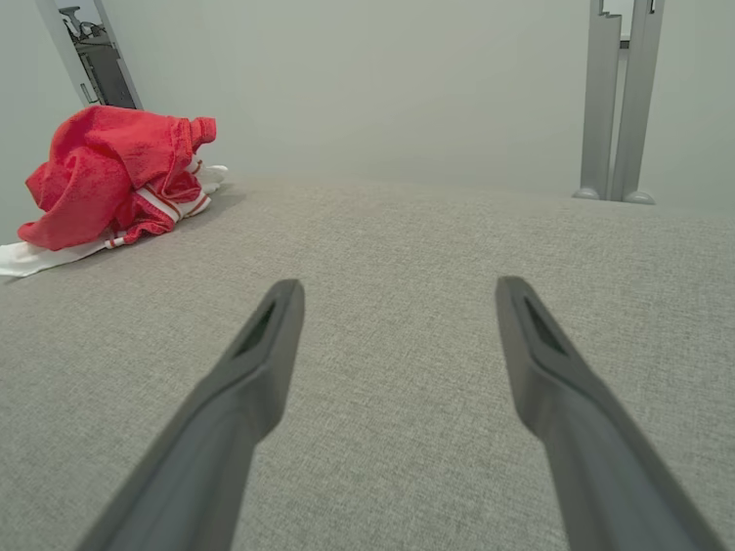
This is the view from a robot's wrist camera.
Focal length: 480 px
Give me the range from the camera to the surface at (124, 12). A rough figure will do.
about 0.96 metres

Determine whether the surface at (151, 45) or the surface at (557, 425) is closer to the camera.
the surface at (557, 425)

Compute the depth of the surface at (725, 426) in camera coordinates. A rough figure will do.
about 0.20 metres

